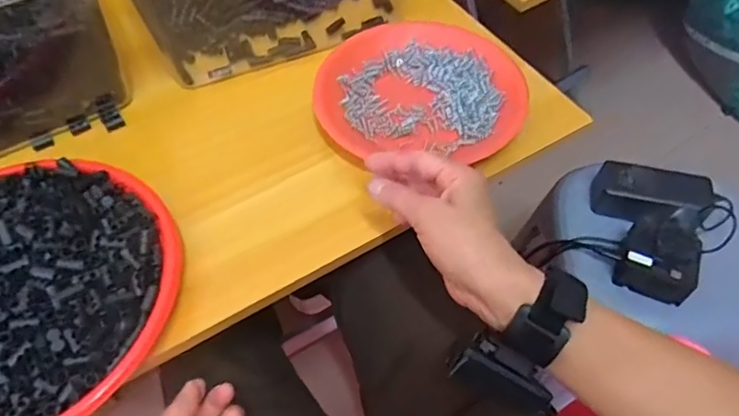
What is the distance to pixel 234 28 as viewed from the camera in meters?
0.589

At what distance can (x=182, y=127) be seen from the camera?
1.743ft

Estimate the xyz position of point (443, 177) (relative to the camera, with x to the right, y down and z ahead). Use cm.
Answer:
(5.2, -2.1, 37.5)

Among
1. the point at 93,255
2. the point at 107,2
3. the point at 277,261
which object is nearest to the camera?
the point at 93,255

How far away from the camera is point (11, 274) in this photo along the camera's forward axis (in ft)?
1.221

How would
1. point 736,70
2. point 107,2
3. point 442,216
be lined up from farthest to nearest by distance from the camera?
1. point 736,70
2. point 107,2
3. point 442,216

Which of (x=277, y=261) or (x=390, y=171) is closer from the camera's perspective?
(x=390, y=171)

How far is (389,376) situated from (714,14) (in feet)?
3.661

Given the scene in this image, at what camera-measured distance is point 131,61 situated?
0.562 m

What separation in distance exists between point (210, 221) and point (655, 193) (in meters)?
0.528

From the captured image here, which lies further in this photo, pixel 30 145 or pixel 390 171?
pixel 30 145

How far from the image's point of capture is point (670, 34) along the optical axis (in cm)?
123.8

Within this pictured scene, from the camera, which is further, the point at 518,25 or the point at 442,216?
the point at 518,25

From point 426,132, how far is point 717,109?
105.7 cm

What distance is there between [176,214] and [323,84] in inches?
7.10

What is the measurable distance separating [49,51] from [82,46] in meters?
0.030

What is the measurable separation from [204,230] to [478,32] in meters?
0.340

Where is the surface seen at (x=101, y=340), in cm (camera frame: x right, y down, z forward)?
(-18.5, 9.1, 37.0)

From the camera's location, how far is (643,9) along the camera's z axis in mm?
1276

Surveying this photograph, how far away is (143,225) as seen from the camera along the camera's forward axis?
0.415 meters

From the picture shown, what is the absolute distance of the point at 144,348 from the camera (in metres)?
0.372

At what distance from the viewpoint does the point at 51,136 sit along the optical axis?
0.506m

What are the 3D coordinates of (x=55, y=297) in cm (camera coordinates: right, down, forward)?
(-21.6, 6.2, 37.1)
